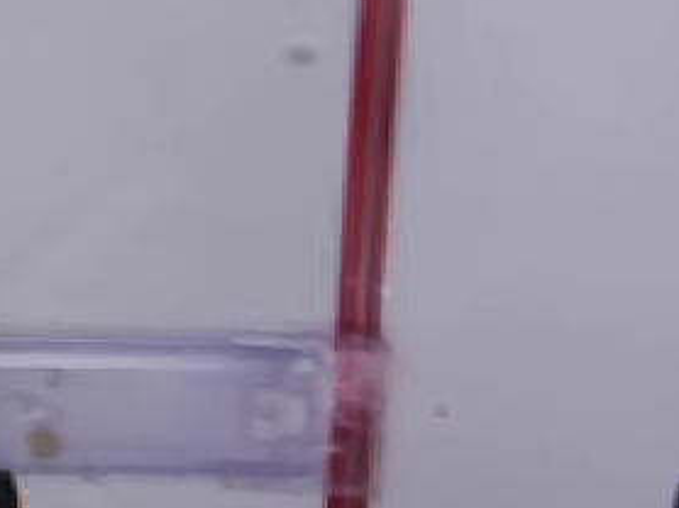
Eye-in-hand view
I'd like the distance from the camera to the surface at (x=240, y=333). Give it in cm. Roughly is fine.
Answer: 27 cm
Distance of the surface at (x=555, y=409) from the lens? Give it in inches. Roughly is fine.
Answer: 11 in
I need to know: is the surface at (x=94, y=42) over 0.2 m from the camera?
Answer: yes
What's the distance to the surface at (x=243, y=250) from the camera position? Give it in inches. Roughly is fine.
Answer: 10 in
